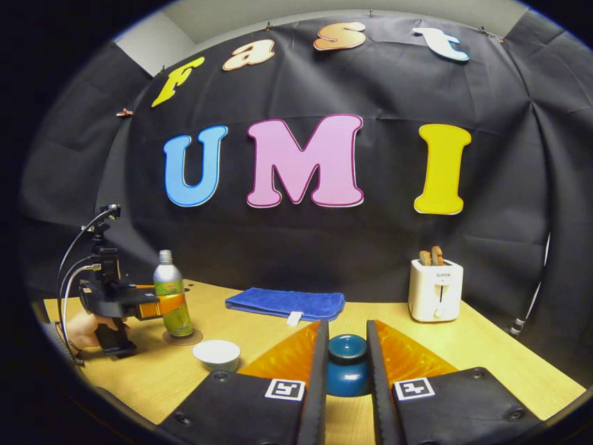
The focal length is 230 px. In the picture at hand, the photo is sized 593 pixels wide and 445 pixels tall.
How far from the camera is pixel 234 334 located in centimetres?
48.1

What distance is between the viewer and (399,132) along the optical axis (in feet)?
1.881

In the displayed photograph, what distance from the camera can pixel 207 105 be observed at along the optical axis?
82.2 centimetres

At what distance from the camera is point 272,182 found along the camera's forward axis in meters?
0.742

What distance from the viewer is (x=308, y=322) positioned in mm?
564

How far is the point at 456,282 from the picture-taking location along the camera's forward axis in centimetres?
40.7

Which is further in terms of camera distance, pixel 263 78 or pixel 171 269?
pixel 263 78

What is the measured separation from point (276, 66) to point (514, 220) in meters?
1.092

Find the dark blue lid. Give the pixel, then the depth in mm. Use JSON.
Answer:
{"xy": [348, 368], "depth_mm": 92}

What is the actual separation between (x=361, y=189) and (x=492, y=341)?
588mm

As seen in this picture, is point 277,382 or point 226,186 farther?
point 226,186

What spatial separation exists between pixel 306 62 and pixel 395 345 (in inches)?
40.17

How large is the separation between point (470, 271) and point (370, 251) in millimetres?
333

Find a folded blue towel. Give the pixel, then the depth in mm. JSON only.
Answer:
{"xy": [286, 304], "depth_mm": 676}

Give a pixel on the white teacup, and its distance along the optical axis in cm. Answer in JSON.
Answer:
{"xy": [216, 353], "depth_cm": 29.1}

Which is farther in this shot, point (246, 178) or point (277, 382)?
point (246, 178)

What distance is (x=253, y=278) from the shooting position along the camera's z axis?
0.820 meters

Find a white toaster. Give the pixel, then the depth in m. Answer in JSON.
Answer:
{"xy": [435, 290], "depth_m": 0.430}

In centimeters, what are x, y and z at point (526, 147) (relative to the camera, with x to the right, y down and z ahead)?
(67.5, -27.7, 36.2)

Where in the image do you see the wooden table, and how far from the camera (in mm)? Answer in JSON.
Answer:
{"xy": [497, 366], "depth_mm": 178}

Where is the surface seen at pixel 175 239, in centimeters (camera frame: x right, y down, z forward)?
(-55.0, 7.9, 89.9)

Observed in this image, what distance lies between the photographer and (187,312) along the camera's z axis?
41.3 centimetres
